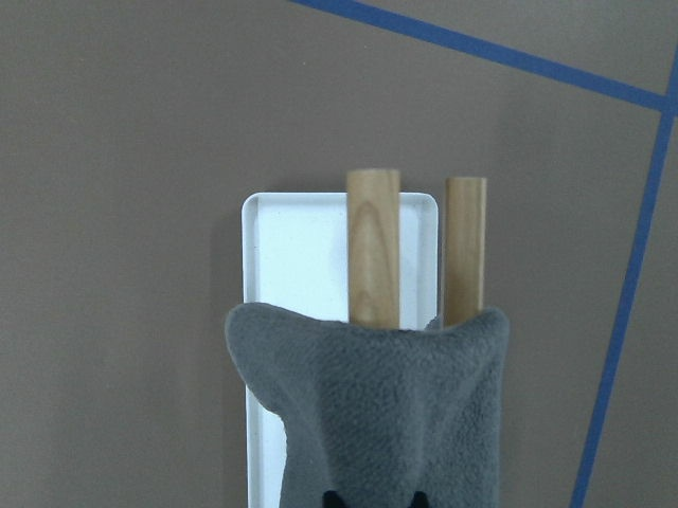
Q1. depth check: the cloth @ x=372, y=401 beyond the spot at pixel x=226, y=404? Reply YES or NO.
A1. NO

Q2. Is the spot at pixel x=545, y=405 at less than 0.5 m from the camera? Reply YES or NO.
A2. YES

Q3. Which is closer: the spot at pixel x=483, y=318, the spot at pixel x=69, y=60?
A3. the spot at pixel x=483, y=318

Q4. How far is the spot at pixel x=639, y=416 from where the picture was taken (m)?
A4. 0.333 m

